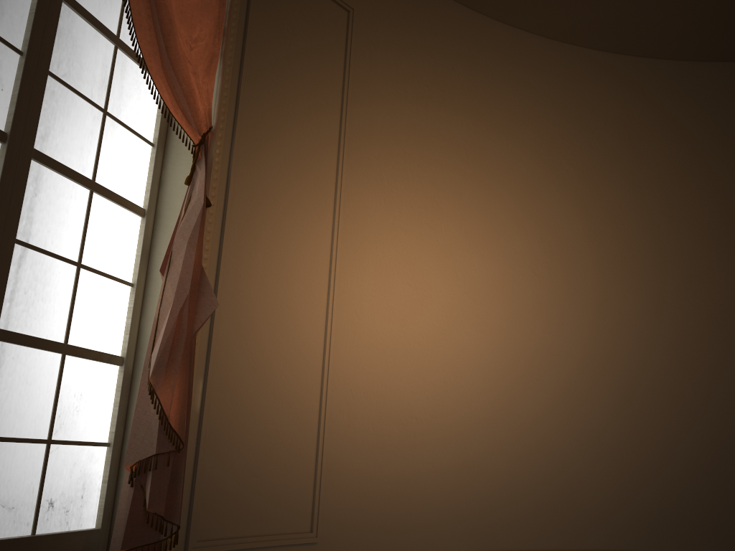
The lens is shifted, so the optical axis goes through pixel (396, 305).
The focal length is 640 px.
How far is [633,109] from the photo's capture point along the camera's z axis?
14.8ft

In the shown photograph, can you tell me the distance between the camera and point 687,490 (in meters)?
3.91

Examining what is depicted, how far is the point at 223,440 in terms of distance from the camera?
8.44 ft

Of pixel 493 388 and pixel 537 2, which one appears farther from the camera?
pixel 537 2

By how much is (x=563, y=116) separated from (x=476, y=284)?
1.45 m

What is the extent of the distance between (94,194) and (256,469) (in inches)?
50.1

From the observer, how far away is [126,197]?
2558 millimetres

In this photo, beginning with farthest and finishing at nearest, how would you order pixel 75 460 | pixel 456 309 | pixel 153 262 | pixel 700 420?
pixel 700 420 → pixel 456 309 → pixel 153 262 → pixel 75 460

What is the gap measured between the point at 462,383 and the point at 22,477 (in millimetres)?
2218

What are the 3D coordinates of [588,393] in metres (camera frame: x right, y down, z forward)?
(1.18, 0.55, 3.94)

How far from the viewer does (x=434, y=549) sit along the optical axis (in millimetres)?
3319

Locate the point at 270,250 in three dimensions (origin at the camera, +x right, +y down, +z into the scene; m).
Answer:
(-0.58, -0.25, 2.89)

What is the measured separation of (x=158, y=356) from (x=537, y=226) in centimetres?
261

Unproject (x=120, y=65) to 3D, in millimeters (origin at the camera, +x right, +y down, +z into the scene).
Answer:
(-1108, -961, 2556)

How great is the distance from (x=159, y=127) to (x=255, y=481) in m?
1.57

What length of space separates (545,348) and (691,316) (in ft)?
3.51

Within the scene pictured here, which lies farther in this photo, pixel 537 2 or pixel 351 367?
pixel 537 2

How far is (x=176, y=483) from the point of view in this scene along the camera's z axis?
2292 millimetres

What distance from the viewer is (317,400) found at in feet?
9.85

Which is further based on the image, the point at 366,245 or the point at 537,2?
the point at 537,2

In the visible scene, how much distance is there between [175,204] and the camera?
105 inches

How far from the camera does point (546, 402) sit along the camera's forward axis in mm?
3840

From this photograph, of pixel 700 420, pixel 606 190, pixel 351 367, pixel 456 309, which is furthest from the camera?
pixel 606 190
